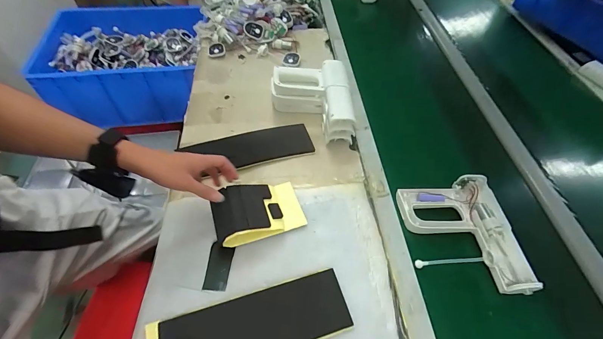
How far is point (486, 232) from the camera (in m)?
0.54
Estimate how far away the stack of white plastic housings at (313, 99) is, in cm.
71.3
